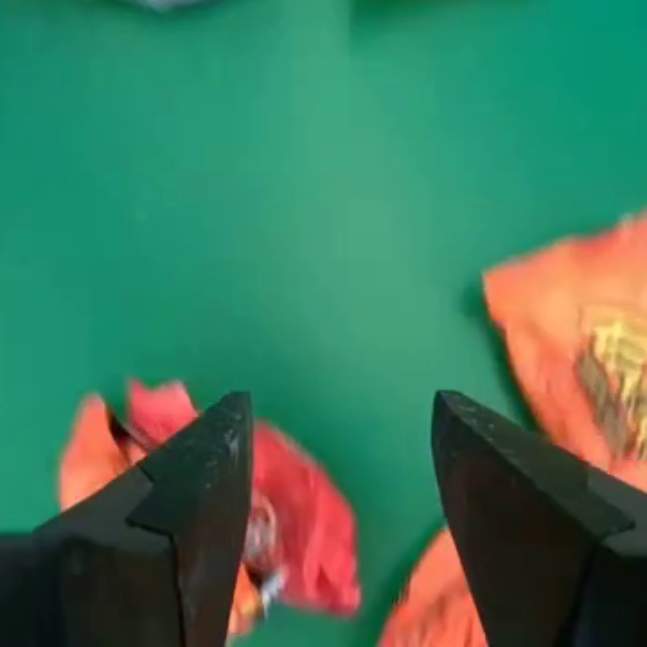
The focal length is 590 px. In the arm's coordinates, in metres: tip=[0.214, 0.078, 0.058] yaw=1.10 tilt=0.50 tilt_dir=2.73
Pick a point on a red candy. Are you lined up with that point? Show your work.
Red candy: pixel (292, 513)
Going straight down, the gripper lands at: (334, 415)
Offset right in the picture ≈ -0.012 m
Offset up in the picture ≈ -0.025 m
Picture right, in the arm's axes = (cos(yaw), sin(yaw)) = (cos(1.10), sin(1.10)) = (0.454, 0.891)
Picture up, in the arm's axes = (-sin(yaw), cos(yaw)) = (-0.891, 0.454)
Move = offset right × picture right + offset up × picture up = -0.012 × (0.454, 0.891) + (-0.025) × (-0.891, 0.454) = (0.017, -0.022) m
New position = tip + move = (0.214, 0.078) + (0.017, -0.022) = (0.231, 0.056) m
Length of the move = √(0.017² + (-0.022)²) = 0.028 m
Lined up (within 0.02 m)? 0.028 ≥ 0.02, so no
